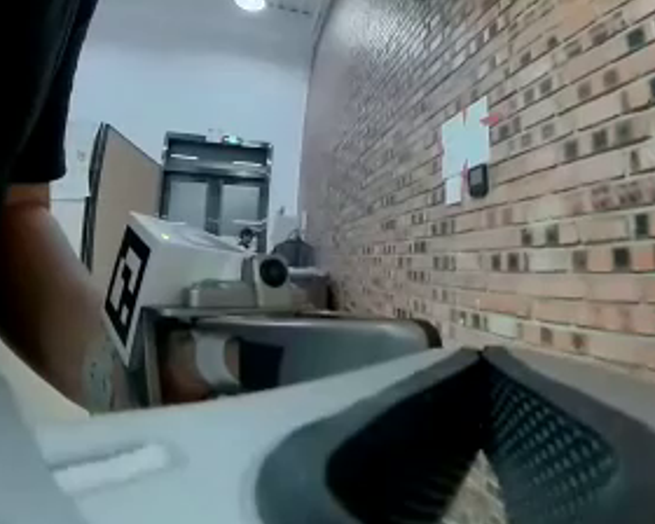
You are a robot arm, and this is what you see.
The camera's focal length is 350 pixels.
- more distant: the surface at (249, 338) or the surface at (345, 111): the surface at (345, 111)
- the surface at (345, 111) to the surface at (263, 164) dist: 10.5 feet
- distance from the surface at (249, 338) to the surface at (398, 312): 5.1 feet
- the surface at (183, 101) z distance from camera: 18.7 feet
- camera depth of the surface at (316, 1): 16.0 feet
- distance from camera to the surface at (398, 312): 5.5 feet
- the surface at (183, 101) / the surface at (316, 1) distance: 8.8 feet
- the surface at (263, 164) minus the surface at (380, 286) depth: 12.8 feet
